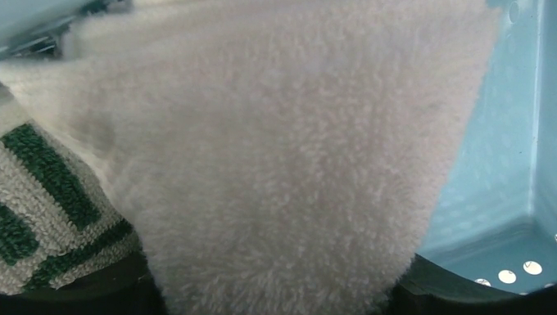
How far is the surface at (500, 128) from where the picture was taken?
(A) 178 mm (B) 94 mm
(A) 178 mm
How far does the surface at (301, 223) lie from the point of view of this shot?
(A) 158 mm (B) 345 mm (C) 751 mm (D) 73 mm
(D) 73 mm
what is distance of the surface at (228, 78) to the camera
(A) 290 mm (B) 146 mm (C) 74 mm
(C) 74 mm
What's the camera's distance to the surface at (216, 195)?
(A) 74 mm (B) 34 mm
(A) 74 mm
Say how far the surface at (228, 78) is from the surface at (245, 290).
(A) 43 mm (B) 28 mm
(A) 43 mm
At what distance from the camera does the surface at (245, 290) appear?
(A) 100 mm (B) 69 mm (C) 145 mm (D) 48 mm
(B) 69 mm
